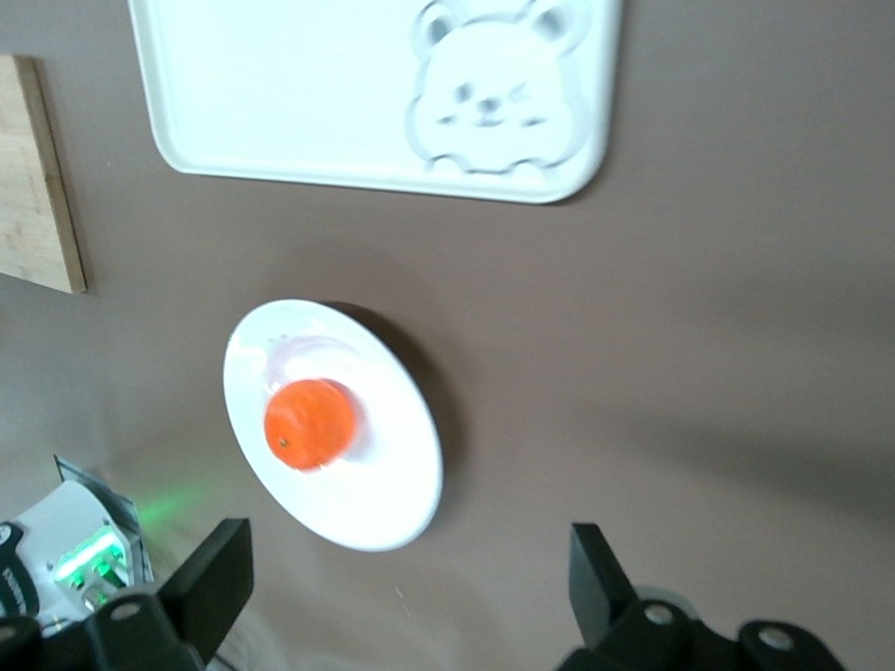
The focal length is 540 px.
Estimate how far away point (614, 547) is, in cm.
38.1
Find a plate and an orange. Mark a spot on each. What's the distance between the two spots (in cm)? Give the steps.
Plate: pixel (393, 484), depth ≈ 44.5 cm
Orange: pixel (309, 424), depth ≈ 41.8 cm
Gap across the image ≈ 8.2 cm
Depth gap = 44.5 - 41.8 = 2.7 cm
Distance = sqrt(gap across the image^2 + depth gap^2) = sqrt(8.2^2 + 2.7^2) = 8.6 cm
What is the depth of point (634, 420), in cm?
34.5
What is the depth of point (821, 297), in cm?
27.4
